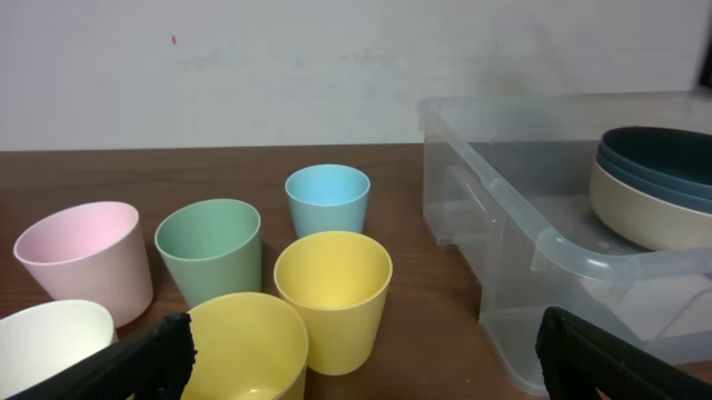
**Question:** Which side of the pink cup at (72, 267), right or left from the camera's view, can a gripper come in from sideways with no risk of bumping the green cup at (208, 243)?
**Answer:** left

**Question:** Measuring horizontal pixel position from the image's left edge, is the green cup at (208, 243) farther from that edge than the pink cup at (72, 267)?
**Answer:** yes

